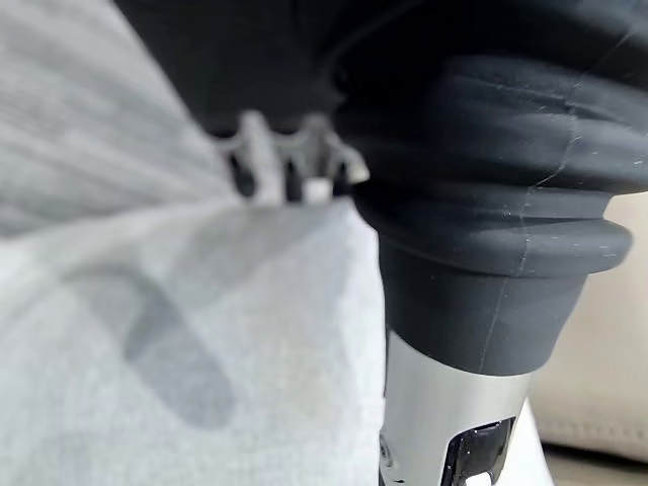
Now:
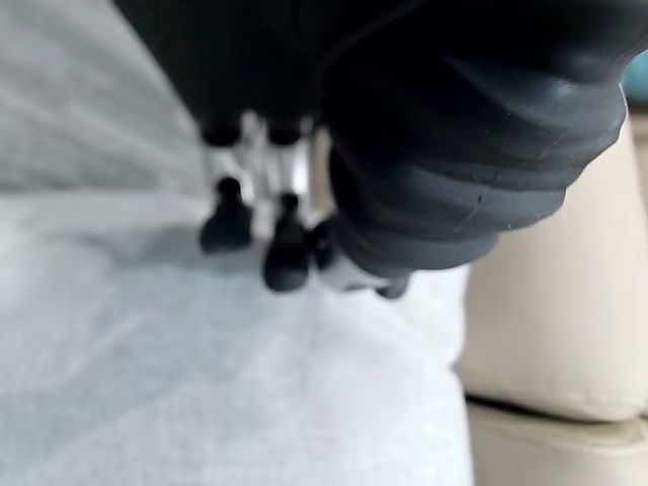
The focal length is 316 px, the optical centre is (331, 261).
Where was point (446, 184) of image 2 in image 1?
moved
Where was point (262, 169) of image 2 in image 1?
moved
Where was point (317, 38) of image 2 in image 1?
on the gripper
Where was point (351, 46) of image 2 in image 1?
on the gripper
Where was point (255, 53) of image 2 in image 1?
on the gripper
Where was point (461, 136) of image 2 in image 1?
on the gripper
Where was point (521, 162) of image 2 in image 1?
on the gripper
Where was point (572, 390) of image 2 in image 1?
out of view
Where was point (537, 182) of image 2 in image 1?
on the gripper
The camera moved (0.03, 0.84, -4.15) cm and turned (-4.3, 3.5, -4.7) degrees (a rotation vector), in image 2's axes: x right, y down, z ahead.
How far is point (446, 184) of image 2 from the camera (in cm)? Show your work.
In image 1: it moved, so can't triangulate
Depth ≈ 6.2 cm
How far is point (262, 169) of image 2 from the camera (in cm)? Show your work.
In image 1: it moved, so can't triangulate
Depth ≈ 13.7 cm
